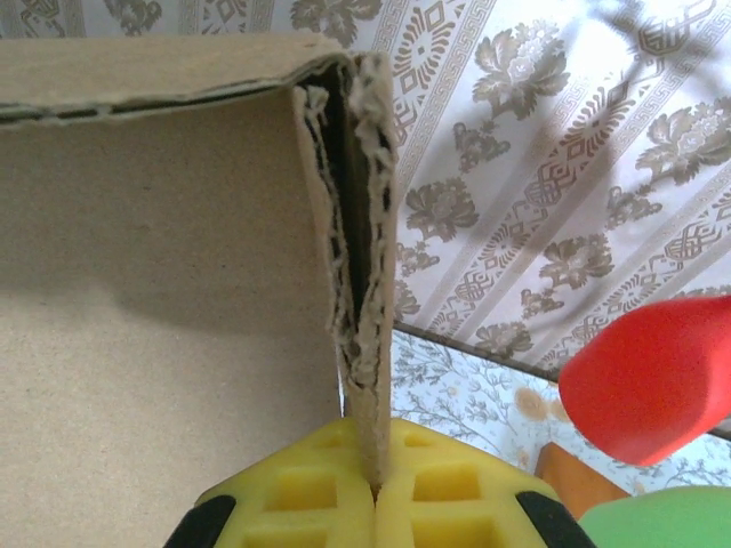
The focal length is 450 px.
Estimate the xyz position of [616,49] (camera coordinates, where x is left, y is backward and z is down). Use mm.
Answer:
(-165, -293, -149)

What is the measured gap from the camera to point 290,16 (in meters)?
0.312

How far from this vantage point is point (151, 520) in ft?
0.482

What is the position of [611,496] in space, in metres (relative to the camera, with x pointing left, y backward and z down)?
(-0.237, -0.430, 0.217)

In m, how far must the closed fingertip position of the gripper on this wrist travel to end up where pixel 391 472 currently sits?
0.024

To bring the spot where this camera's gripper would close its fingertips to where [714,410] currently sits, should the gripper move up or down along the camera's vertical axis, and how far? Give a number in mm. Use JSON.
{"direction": "down", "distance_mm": 34}

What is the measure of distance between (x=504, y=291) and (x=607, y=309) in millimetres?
108

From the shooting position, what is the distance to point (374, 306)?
0.188 feet

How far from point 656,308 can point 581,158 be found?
0.144 m

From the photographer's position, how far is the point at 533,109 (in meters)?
0.330

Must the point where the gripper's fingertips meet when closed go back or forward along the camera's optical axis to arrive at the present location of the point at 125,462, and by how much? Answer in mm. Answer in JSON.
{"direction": "forward", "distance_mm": 42}

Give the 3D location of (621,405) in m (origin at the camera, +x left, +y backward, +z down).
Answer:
(-0.151, -0.264, 0.079)

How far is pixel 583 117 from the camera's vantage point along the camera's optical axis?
0.328 meters

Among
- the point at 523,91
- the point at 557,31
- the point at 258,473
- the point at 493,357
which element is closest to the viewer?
the point at 258,473

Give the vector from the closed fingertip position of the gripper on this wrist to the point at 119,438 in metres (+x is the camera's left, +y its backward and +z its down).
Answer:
(0.075, -0.038, 0.014)

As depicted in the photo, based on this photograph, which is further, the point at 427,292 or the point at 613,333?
the point at 427,292

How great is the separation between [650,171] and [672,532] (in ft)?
0.865

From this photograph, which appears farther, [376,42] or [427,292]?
[427,292]

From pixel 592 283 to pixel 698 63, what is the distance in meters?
0.209

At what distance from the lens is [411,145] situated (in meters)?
0.366

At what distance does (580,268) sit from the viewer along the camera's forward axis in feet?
1.405

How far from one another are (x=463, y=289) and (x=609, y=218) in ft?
0.503

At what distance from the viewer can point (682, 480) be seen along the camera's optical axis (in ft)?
1.625

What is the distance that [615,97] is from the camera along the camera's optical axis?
31.5cm

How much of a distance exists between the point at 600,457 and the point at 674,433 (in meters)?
0.275

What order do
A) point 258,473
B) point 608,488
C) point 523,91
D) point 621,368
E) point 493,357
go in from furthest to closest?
1. point 493,357
2. point 608,488
3. point 523,91
4. point 621,368
5. point 258,473

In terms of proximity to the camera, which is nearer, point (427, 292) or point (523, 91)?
point (523, 91)
